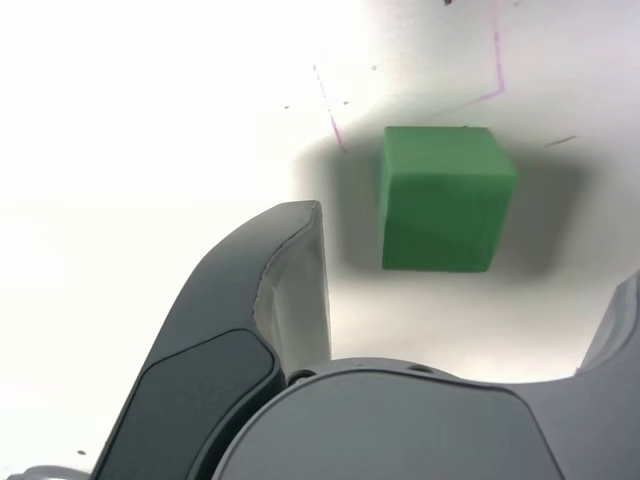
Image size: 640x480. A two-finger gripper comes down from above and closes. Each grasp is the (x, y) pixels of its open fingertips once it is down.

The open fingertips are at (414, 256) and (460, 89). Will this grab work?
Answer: Yes

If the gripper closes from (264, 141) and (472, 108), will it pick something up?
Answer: No

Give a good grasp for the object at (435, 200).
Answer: [[334, 179], [528, 191]]

